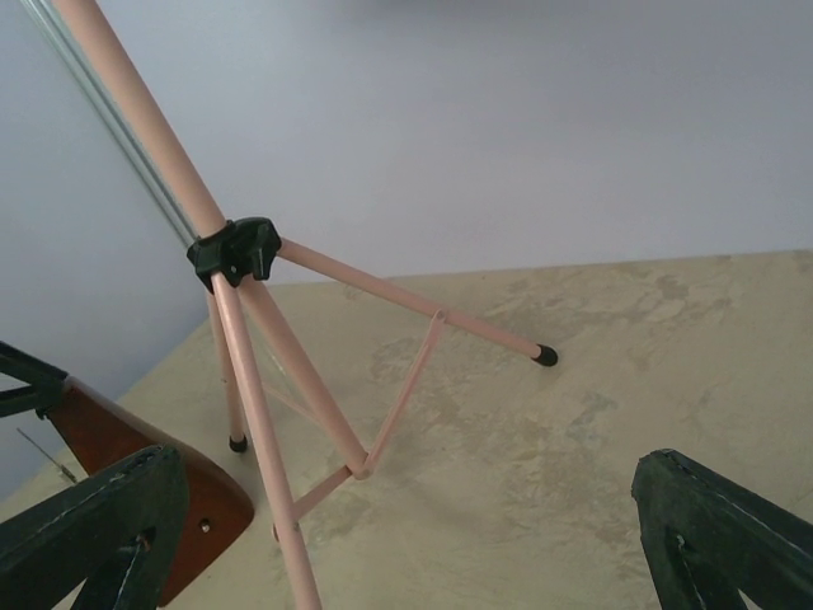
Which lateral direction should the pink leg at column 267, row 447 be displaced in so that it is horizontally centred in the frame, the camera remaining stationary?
right
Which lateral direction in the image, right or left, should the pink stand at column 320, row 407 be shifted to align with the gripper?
right
